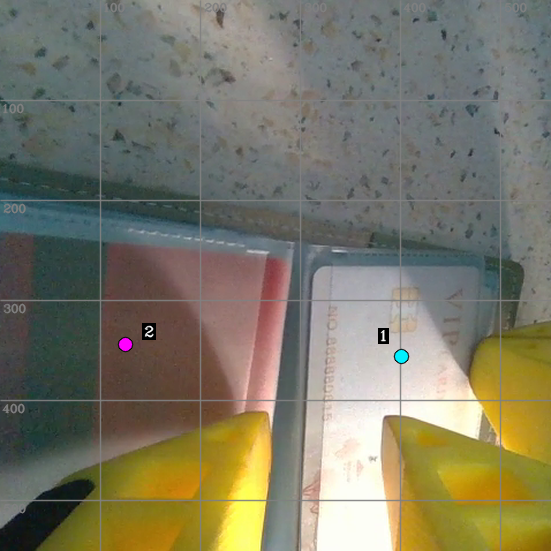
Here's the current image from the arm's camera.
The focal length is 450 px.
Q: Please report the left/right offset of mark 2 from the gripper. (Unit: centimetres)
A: 3.7 centimetres to the left
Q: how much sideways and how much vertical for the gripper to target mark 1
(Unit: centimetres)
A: 1.9 centimetres to the right / 0.1 centimetres up
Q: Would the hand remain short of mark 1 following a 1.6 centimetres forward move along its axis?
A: yes
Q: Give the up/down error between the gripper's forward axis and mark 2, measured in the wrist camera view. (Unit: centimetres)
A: 2.4 centimetres up
